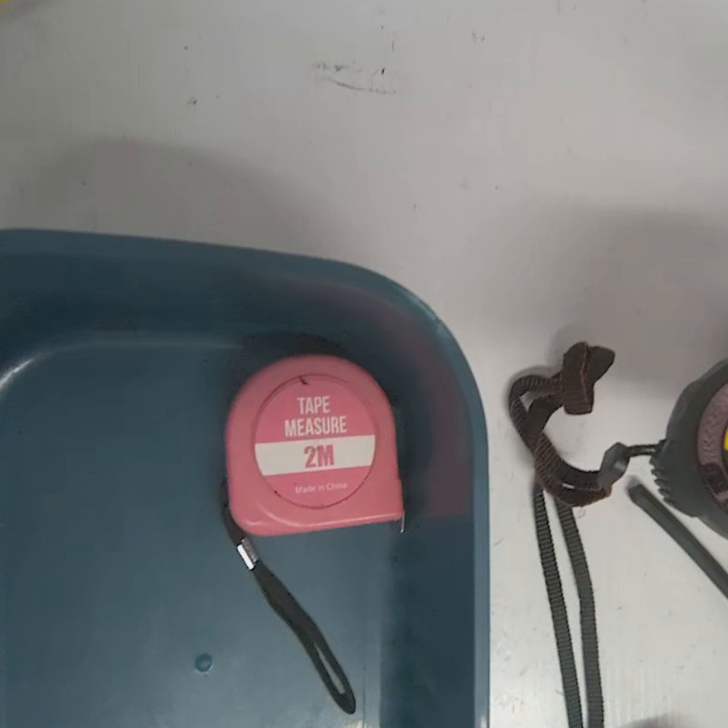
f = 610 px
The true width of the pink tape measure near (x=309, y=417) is 5.9 cm.
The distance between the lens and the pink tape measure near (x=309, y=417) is 21.1 cm.
